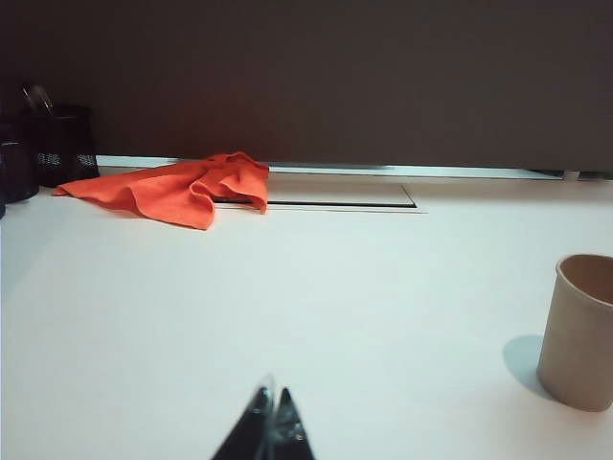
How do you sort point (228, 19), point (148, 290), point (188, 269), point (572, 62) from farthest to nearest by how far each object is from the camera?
point (572, 62) > point (228, 19) > point (188, 269) > point (148, 290)

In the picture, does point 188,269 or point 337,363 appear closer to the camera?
point 337,363

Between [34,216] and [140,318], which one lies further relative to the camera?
[34,216]

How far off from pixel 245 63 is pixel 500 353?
1.648 feet

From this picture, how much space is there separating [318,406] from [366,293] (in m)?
0.145

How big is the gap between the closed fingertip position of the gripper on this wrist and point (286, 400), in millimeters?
222

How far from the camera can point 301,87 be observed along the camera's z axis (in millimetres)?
649

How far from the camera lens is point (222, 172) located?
634mm

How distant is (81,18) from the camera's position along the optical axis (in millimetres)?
587

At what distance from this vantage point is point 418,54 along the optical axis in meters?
0.640

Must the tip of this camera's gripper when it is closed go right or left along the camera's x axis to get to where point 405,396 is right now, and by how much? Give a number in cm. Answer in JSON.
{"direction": "right", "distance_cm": 7.4}

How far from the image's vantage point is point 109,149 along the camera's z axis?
2.222ft

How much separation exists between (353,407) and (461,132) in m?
0.532

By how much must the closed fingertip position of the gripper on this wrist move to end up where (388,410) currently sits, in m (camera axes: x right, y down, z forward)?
(0.060, 0.085, 0.204)

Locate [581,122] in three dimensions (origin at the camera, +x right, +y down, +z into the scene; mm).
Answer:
(432, -176, 707)

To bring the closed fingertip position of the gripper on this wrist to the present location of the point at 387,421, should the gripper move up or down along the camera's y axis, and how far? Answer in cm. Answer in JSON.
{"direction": "down", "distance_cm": 8.9}

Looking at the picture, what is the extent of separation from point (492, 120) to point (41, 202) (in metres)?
0.665

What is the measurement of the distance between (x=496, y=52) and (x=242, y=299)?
0.528m

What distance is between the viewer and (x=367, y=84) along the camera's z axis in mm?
655

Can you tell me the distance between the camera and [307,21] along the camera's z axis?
0.608 metres

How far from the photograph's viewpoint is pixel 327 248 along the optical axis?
50.0 centimetres

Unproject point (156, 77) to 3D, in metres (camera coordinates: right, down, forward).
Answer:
(-0.228, -0.222, 0.629)

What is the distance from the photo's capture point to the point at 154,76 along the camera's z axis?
2.062 feet

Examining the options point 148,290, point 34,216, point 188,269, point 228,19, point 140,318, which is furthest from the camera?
point 228,19

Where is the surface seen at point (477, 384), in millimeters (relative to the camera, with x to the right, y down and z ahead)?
(121, 114, 325)

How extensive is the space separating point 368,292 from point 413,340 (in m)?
0.073

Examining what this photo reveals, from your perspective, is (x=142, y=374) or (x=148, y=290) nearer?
(x=142, y=374)
